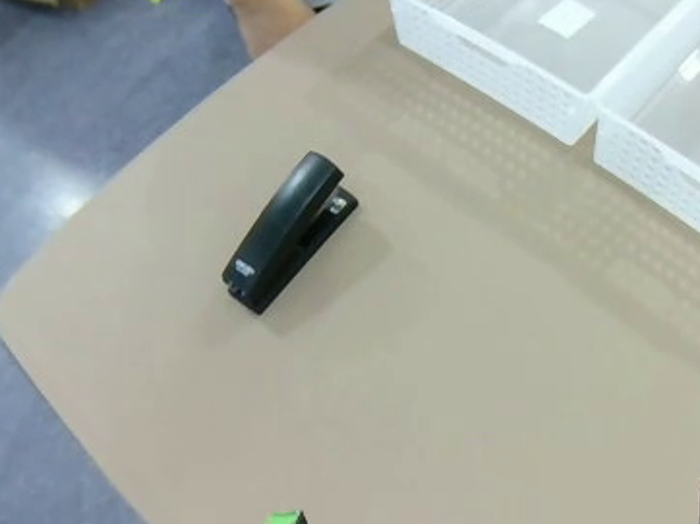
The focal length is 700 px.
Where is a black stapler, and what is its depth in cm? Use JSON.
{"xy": [310, 205], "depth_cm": 48.7}
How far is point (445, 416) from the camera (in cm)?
47.6
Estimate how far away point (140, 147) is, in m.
1.72
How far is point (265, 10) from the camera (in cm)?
72.1
